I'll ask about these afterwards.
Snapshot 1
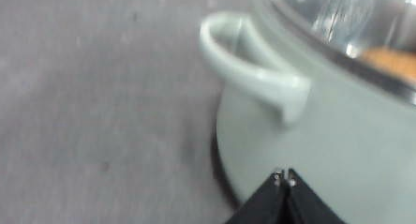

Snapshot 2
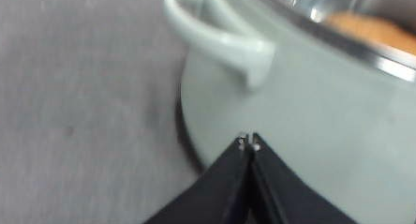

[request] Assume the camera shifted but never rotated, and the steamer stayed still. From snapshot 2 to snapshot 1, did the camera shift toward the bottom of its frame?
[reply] no
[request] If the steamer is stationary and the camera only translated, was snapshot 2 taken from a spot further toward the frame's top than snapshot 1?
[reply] no
